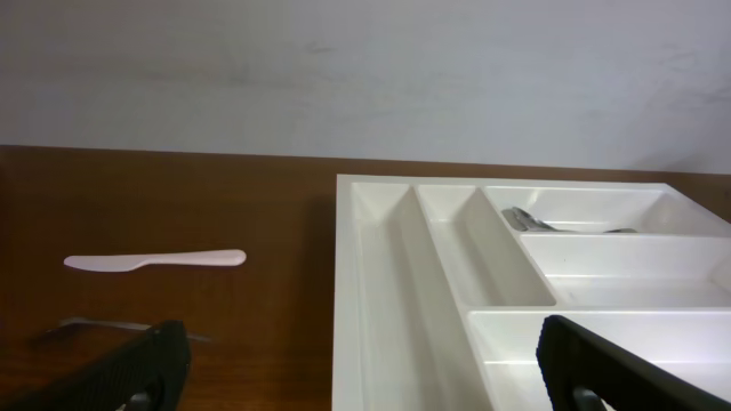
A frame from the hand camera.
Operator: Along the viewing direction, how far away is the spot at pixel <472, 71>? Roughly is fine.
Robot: 57 centimetres
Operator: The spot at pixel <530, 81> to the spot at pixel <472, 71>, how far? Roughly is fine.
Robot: 10 centimetres
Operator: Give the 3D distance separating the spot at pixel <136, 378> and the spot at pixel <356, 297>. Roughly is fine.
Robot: 21 centimetres
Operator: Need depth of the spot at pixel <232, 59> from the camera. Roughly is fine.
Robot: 54 centimetres
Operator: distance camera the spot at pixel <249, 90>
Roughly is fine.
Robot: 57 centimetres
